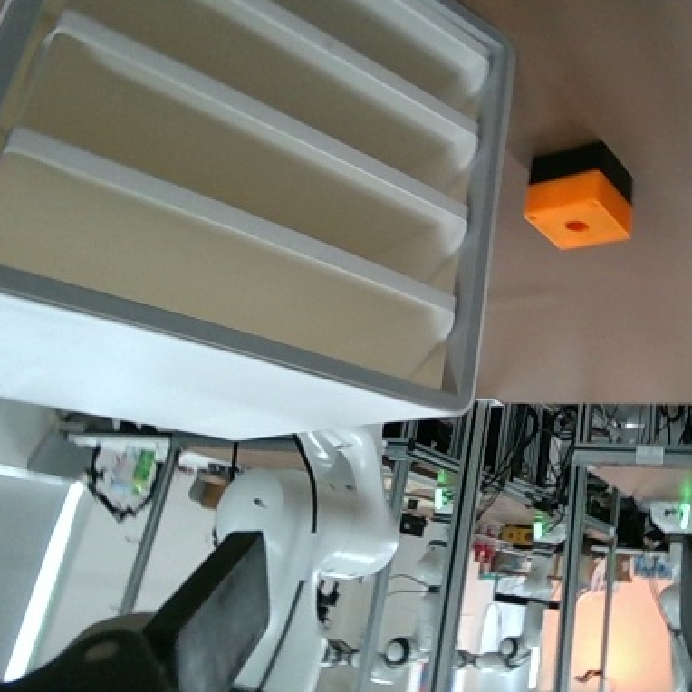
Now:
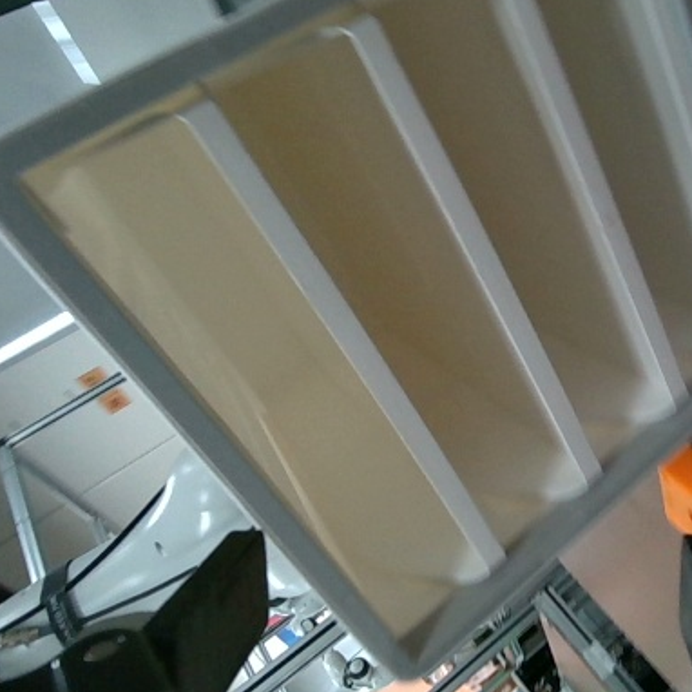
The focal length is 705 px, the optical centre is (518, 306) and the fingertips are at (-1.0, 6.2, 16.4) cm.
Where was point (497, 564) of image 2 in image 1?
[454, 305]
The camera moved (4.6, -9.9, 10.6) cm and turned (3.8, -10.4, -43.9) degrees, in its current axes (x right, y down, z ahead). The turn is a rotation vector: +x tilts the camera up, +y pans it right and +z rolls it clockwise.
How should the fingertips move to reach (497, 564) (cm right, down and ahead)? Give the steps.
Same point in image 1: (454, 305)
Lens distortion: small
Without the rotation = (454, 305) rotated by (-3.8, 10.4, 43.9) degrees = (572, 350)
Disparity in y = 350 - 564 = -214 px
Pixels from centre = 350 - 306 = 44 px
Depth = (focal length · move down - pixels from centre · move ahead) / disparity = (705 · (-9.9) - 44 · 10.6) / (-214) = (-6979.5 - 466.4) / (-214) = -7445.9 / (-214) = 34.8 cm
Right of the camera = (x - centre x) · depth / focal length = (497 - 518) · 34.8 / 705 = -1.0 cm
Down from the camera = (y - centre y) · depth / focal length = (564 - 306) · 34.8 / 705 = 12.7 cm
From the fingertips = (right, down, depth) - fingertips = (-1.0, 12.7, 34.8) - (-1.0, 6.2, 16.4) = (0.0, 6.5, 18.4) cm
If I closed now, would that point be between the fingertips? no
